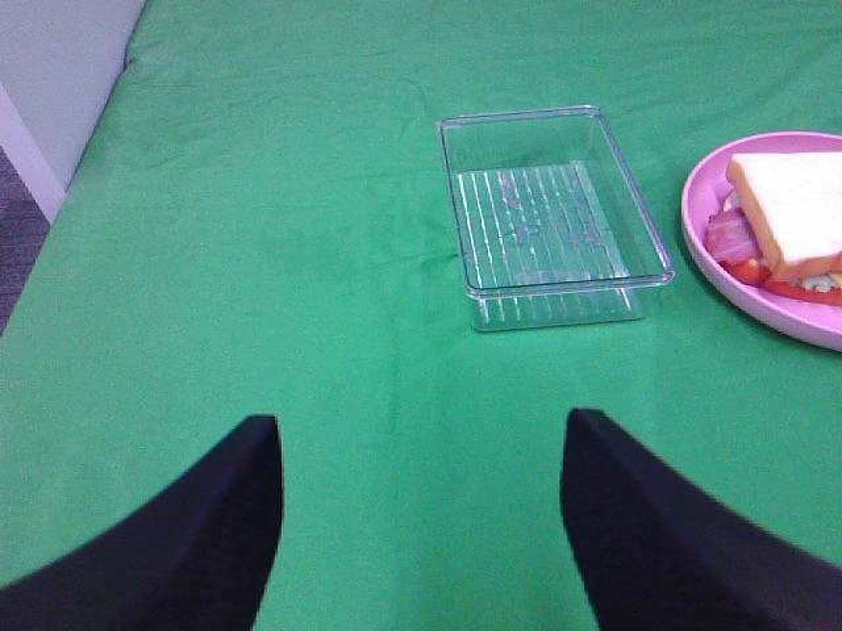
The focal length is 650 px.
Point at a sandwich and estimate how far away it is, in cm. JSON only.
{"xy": [791, 224], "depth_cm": 42.8}
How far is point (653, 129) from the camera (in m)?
0.589
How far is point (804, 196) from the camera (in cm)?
44.4
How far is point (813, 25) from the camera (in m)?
0.703
